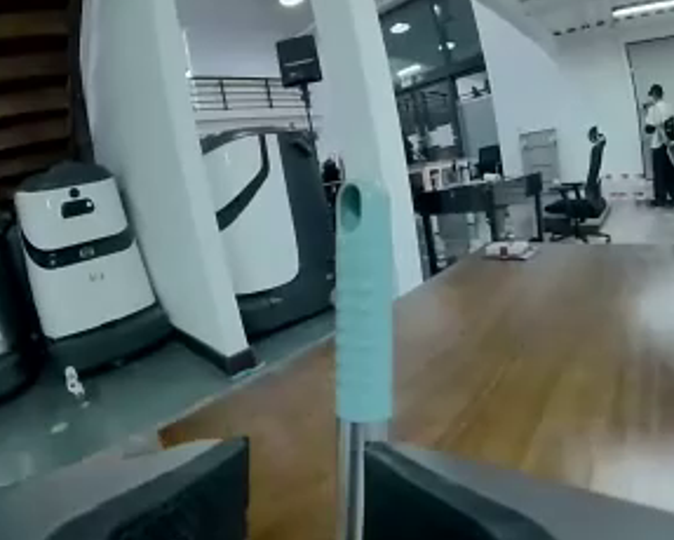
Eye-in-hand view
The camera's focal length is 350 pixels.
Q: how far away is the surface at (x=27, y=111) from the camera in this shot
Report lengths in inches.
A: 64.3 inches
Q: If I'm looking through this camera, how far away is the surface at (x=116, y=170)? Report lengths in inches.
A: 74.1 inches
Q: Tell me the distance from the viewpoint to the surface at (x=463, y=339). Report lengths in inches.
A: 19.2 inches
